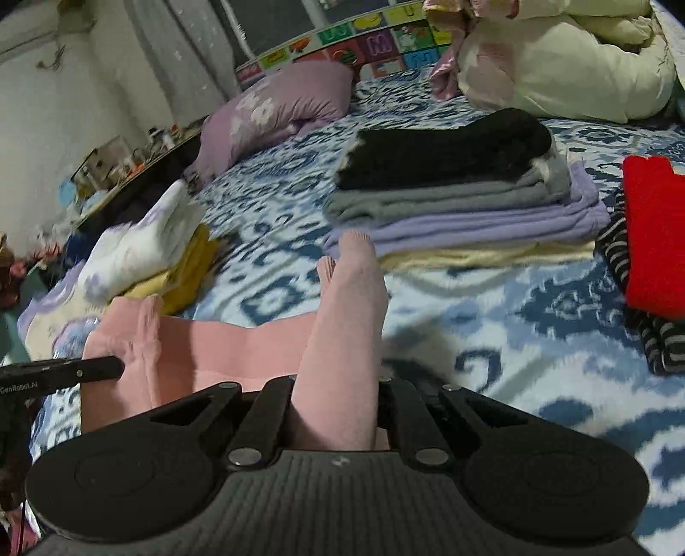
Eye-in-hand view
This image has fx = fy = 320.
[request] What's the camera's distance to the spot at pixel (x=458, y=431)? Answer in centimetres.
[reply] 7 centimetres.
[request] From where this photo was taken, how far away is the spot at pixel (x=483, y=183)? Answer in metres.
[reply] 0.25 metres.
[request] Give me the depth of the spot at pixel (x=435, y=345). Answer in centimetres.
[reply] 25 centimetres.
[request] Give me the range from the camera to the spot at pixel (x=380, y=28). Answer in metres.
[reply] 1.08 metres.
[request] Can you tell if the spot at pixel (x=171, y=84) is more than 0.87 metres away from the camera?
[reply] Yes.
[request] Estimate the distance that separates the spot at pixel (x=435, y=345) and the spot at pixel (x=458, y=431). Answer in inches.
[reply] 7 inches.
